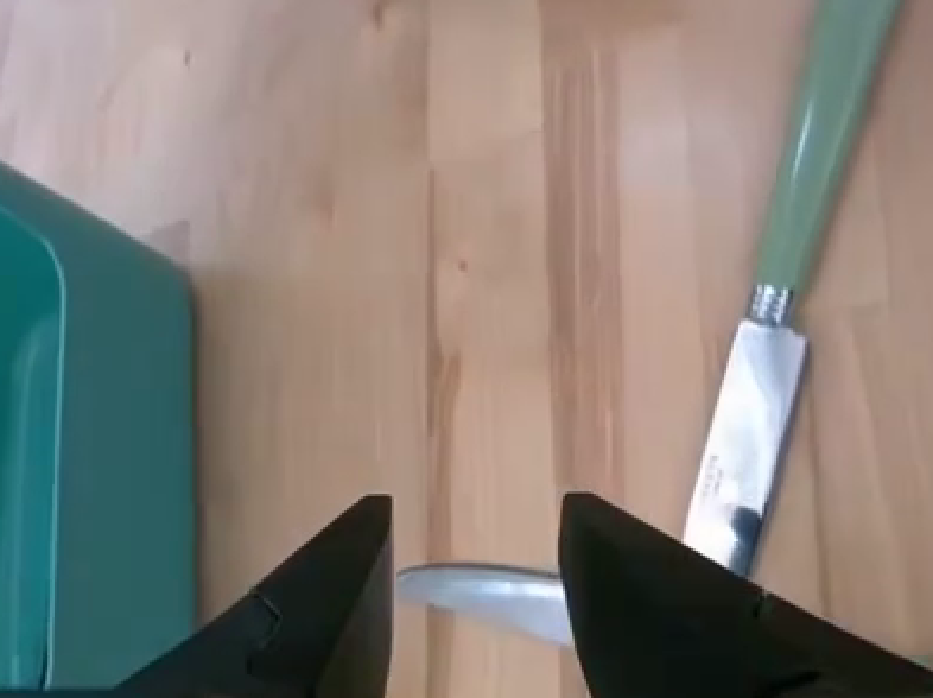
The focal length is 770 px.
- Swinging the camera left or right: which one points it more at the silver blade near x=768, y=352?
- Right
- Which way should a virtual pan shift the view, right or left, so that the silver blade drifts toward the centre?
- Right
